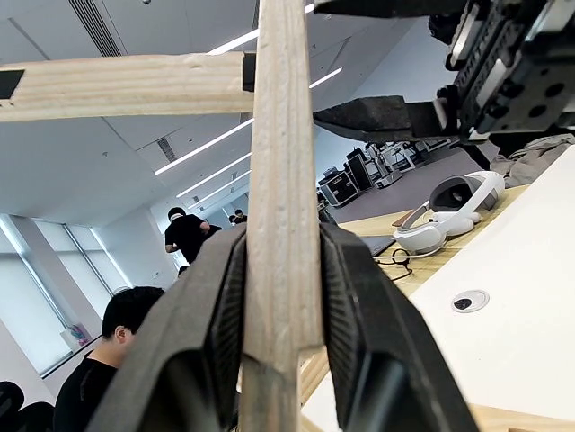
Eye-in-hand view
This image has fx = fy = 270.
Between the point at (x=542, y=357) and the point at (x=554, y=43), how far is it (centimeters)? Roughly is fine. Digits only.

37

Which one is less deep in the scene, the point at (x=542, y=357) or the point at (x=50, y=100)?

point at (x=50, y=100)

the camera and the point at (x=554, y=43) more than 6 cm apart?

yes

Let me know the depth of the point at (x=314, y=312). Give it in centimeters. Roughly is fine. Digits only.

7

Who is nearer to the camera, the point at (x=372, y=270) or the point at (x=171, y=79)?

point at (x=372, y=270)

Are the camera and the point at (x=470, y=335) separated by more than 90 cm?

no

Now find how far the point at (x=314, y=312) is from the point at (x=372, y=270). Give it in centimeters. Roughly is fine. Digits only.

2

